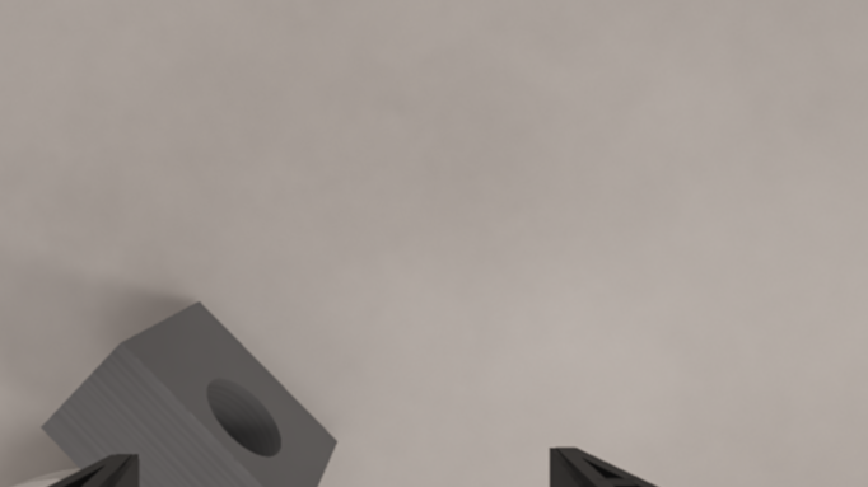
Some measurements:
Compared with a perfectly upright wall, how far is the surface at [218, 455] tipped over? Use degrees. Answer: 89
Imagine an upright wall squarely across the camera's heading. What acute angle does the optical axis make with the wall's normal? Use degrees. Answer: 83
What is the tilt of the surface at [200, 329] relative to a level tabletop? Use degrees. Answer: 90
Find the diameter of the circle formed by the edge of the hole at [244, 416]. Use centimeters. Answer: 3.6
